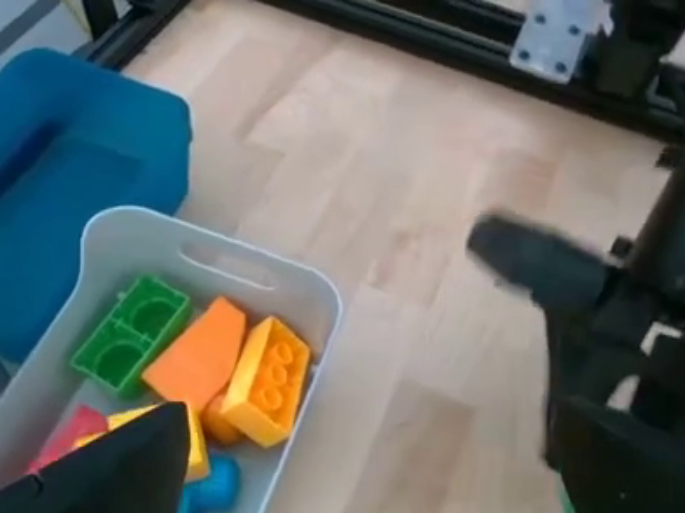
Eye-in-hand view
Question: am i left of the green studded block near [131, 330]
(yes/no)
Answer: no

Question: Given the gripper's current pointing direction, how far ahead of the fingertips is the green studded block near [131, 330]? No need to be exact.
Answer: ~18 centimeters

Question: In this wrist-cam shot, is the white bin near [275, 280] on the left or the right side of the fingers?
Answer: left

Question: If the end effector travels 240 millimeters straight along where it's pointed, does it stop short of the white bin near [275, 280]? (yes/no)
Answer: no

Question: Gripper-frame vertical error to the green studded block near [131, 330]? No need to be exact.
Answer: down 5 centimeters

